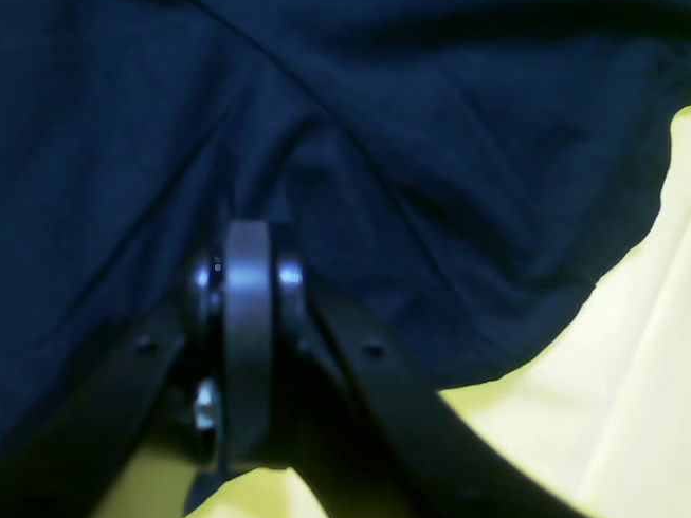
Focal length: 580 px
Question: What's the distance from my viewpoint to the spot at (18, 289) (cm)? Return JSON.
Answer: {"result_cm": 15.3}

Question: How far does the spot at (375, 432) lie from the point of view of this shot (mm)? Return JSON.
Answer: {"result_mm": 67}

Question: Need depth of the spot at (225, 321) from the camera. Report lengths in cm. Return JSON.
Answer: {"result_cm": 8.9}

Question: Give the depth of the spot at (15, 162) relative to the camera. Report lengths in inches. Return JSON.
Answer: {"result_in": 6.2}

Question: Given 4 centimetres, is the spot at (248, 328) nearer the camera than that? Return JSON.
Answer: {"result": false}

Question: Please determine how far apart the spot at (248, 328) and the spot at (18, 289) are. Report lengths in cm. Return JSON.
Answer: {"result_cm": 10.0}

